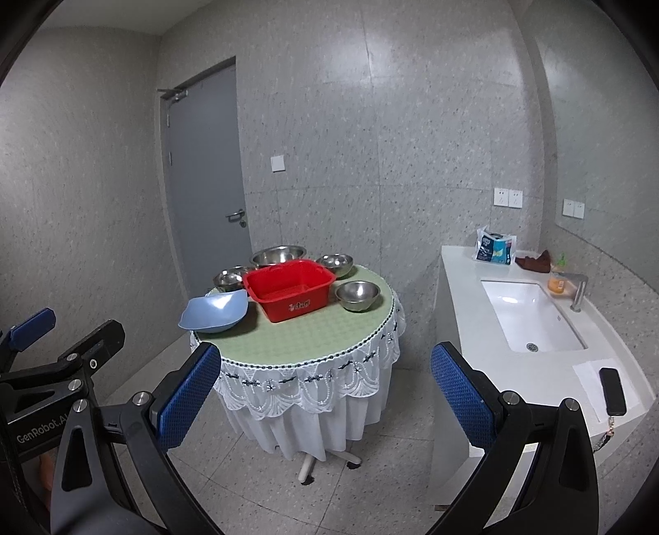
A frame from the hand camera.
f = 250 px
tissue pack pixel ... [494, 249]
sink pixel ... [531, 317]
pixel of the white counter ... [465, 283]
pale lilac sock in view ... 0
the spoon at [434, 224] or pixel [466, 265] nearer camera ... no spoon in this image
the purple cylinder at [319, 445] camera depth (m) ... purple cylinder not visible
